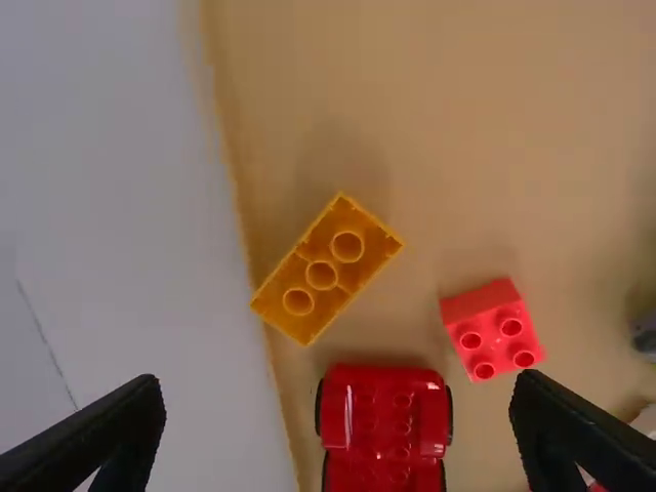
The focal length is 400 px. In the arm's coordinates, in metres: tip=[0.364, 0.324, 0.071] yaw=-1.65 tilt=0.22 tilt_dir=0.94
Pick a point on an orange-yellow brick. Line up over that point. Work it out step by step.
Orange-yellow brick: pixel (327, 270)
Spot straight below the gripper: (371, 278)
Gap right in the picture ≈ -0.018 m
Gap up in the picture ≈ 0.003 m
Picture right, in the arm's axes = (cos(yaw), sin(yaw)) = (cos(-1.65), sin(-1.65)) = (-0.079, -0.997)
Picture up, in the arm's axes = (-sin(yaw), cos(yaw)) = (0.997, -0.079)
Move = gap right × picture right + gap up × picture up = -0.018 × (-0.079, -0.997) + 0.003 × (0.997, -0.079) = (0.004, 0.018) m
New position = tip + move = (0.364, 0.324) + (0.004, 0.018) = (0.368, 0.342) m
Length of the move = √(0.004² + 0.018²) = 0.018 m
Lined up before moving (within 0.02 m)? 0.018 < 0.02, so yes
